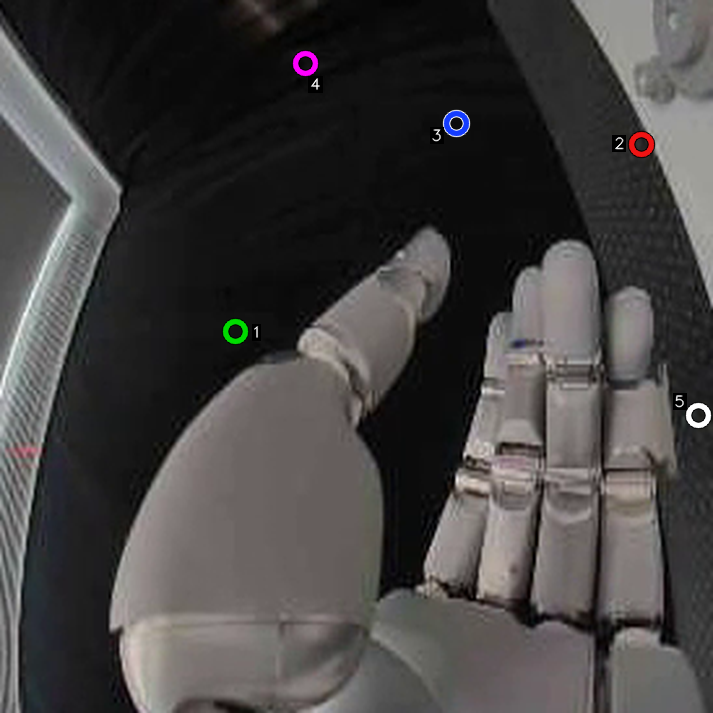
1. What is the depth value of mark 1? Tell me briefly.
41.8 in or so.
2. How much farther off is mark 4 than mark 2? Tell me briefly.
About 43.1 in further away.
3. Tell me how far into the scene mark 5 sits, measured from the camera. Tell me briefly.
The camera is 5.6 in from mark 5.
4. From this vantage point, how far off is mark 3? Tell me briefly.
It's 41.0 in away.
